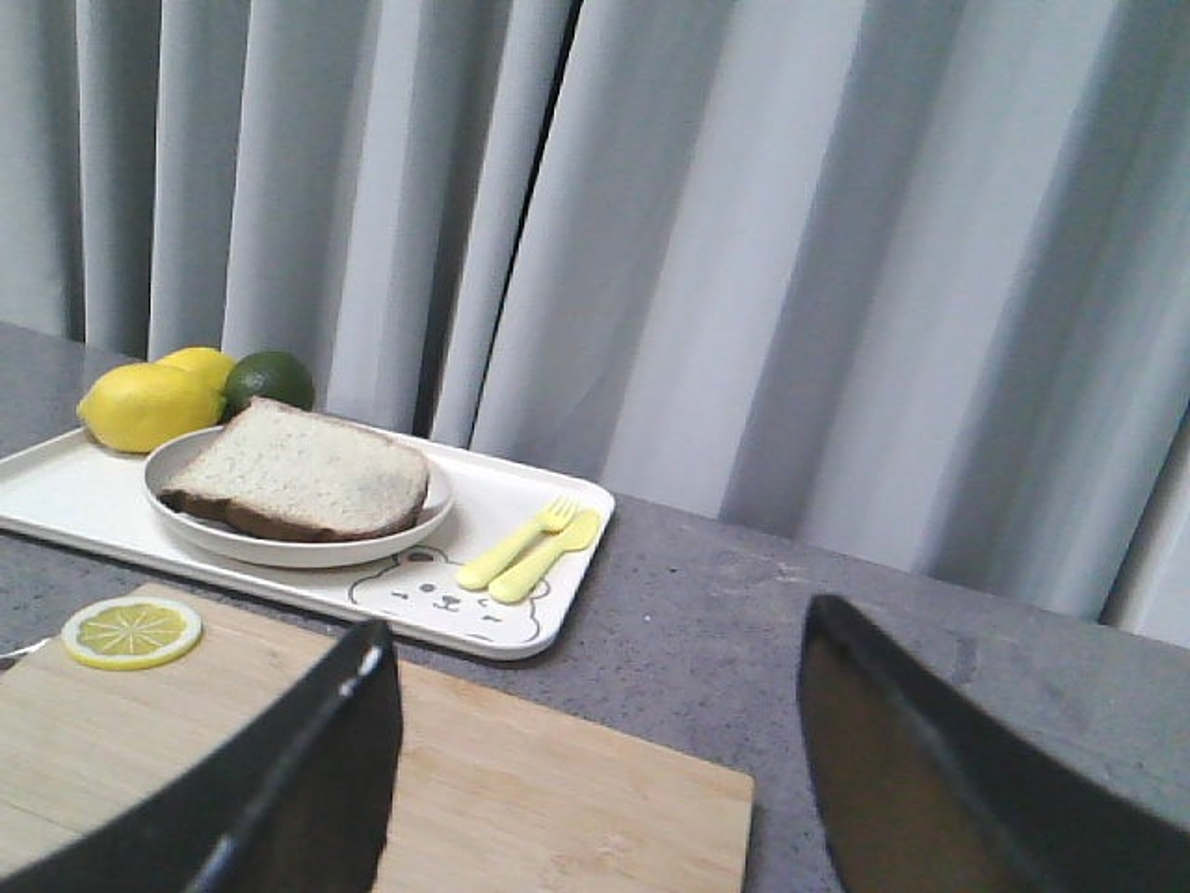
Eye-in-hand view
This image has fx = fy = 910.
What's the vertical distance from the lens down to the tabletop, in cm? 29 centimeters.
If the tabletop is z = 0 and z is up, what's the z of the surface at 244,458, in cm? 5 centimeters.
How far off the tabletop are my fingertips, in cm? 22 centimeters.
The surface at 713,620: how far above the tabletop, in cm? 0 centimeters.
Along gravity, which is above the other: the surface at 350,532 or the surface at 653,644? The surface at 350,532.
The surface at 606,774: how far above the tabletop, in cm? 2 centimeters.
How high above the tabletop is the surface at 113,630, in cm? 2 centimeters.
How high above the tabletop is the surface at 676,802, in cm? 2 centimeters.
